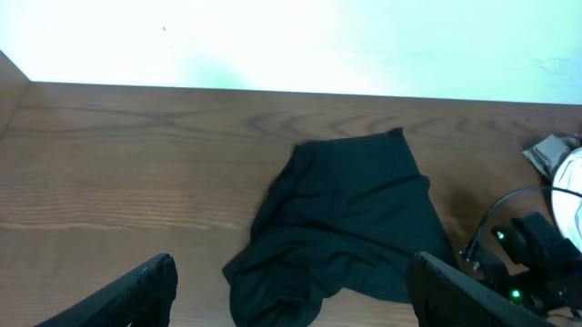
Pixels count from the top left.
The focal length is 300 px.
Input: Of pixel <173, 233> and pixel <225, 144>, which is a longer way from the camera? Return JSON.
Output: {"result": "pixel <225, 144>"}
Input: How far does the camera sit from pixel <205, 31>? Report lengths in cm. Return JSON.
Output: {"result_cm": 59.3}
Input: Depth reading at pixel <273, 154>? Report lengths in cm. Return JSON.
Output: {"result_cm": 66.8}
